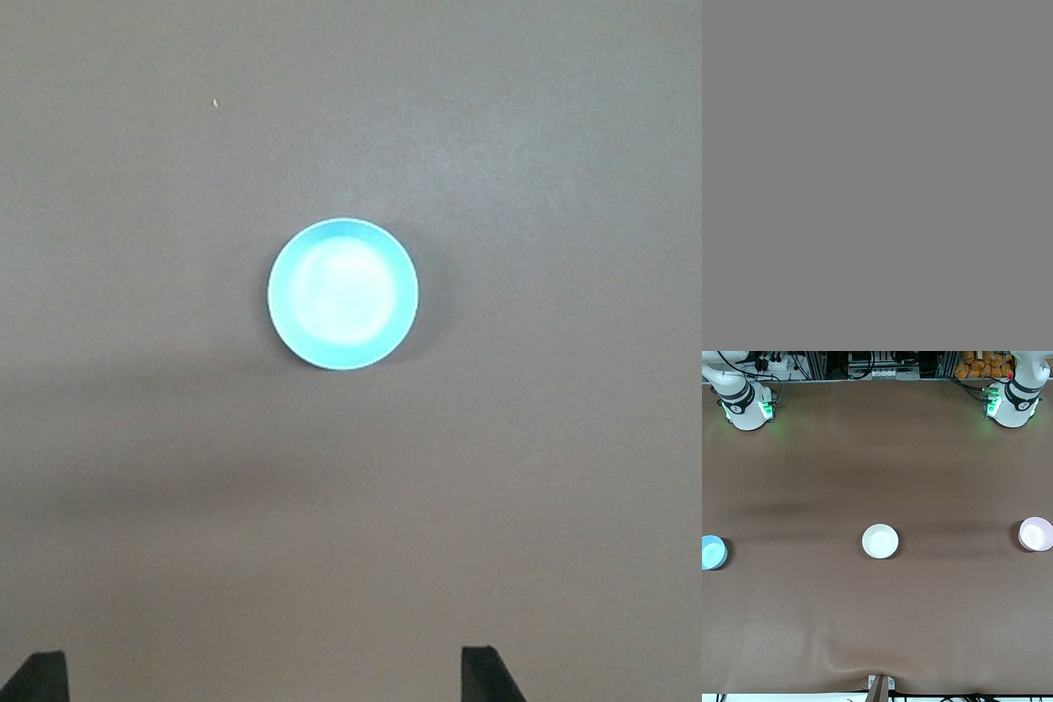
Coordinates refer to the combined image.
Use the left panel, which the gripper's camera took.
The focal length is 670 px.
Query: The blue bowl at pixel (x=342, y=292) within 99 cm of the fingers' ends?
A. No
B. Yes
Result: B. Yes
